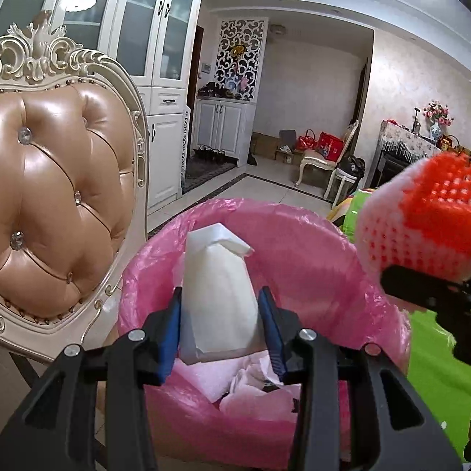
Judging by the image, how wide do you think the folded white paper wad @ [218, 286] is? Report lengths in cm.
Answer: ~3.5 cm
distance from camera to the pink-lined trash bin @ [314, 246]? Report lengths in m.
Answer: ~0.246 m
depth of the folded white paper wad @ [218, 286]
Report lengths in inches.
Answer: ~4.1 in
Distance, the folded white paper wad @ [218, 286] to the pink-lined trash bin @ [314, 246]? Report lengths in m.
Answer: ~0.179 m
